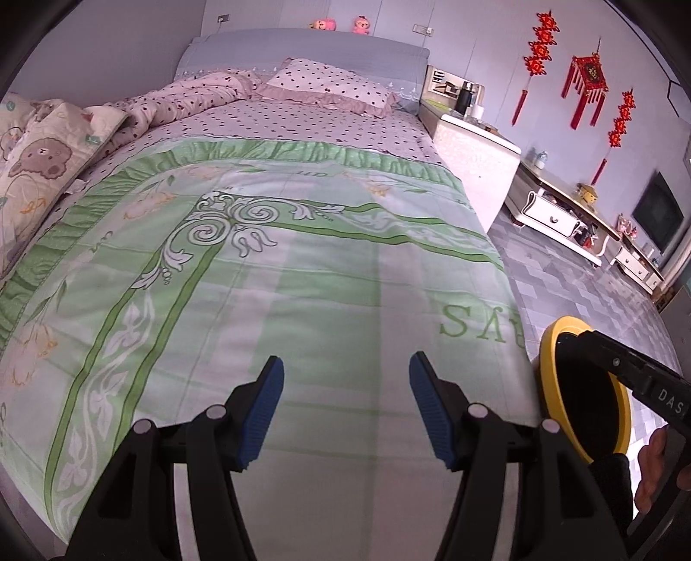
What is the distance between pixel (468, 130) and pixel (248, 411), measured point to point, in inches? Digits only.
51.9
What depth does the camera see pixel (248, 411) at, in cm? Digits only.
7.5
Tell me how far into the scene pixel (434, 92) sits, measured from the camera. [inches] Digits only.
56.8
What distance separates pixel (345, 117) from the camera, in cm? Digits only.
113.4
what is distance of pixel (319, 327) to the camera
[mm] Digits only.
280
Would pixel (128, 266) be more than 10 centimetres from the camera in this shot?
Yes.
